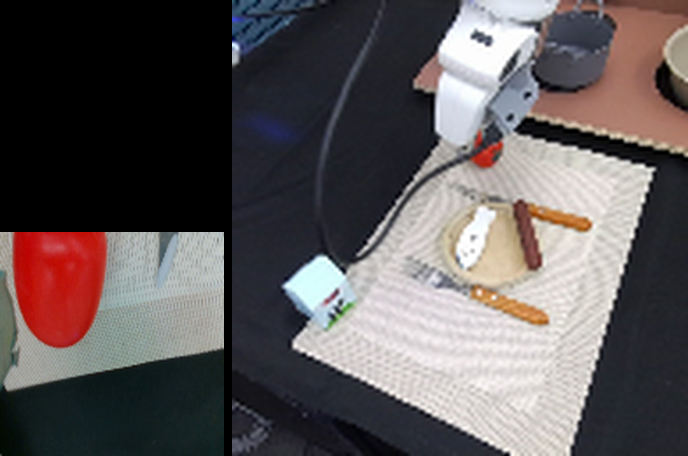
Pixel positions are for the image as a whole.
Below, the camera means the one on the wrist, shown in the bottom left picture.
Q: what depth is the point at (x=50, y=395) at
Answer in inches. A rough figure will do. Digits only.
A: 8
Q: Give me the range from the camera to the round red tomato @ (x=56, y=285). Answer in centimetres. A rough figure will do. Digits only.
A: 10
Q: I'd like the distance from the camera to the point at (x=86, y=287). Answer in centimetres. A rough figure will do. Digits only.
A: 10
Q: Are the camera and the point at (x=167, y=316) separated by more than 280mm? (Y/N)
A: N
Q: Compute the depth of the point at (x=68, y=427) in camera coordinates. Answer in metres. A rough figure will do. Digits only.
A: 0.21
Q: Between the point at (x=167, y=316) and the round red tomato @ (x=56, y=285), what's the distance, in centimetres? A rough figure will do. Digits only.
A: 9
